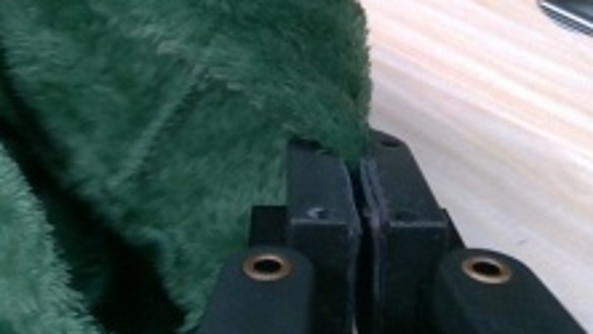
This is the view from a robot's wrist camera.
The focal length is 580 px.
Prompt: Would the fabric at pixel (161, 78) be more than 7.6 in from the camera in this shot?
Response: no

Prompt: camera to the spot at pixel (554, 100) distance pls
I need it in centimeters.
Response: 23.7 cm

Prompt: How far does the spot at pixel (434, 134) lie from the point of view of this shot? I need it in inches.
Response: 9.2 in

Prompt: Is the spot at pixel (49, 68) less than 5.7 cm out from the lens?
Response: no

